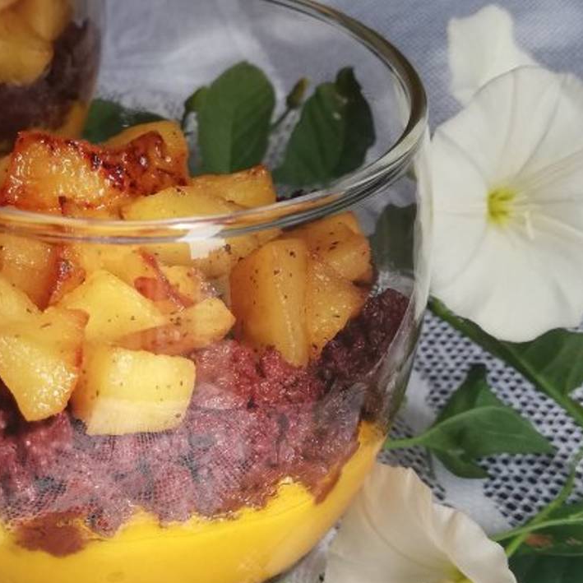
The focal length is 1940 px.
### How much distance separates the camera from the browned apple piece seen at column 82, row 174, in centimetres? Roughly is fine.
It's roughly 27 centimetres from the lens.

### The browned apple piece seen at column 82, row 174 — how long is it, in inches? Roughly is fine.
close to 1 inch

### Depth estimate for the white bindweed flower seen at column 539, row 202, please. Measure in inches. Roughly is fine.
12 inches.

